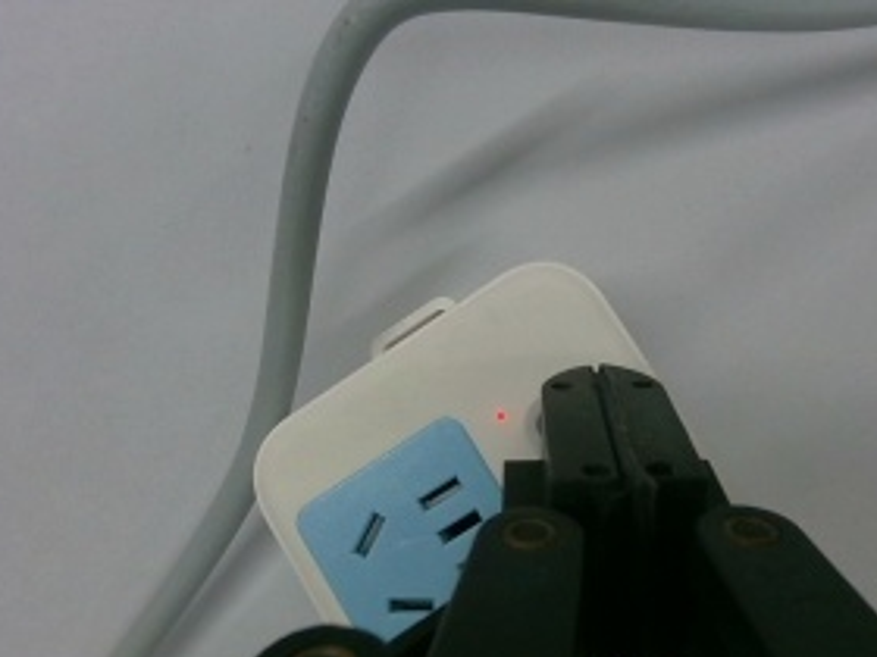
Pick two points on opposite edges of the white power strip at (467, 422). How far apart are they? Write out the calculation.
Actual size: about 7.1 cm
Endpoints: (298, 569), (606, 302)
Apparent size = sqrt((606 - 298)^2 + (569 - 302)^2) = 408 px
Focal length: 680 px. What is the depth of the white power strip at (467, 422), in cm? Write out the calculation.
Distance = focal length * actual size / apparent size = 680 * 7.1 / 408 = 11.8 cm
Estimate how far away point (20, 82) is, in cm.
16.3
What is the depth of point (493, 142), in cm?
14.8
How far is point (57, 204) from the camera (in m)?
0.161
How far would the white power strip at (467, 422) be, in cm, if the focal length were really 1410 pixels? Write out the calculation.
Distance = focal length * actual size / apparent size = 1410 * 7.1 / 408 = 24.5 cm
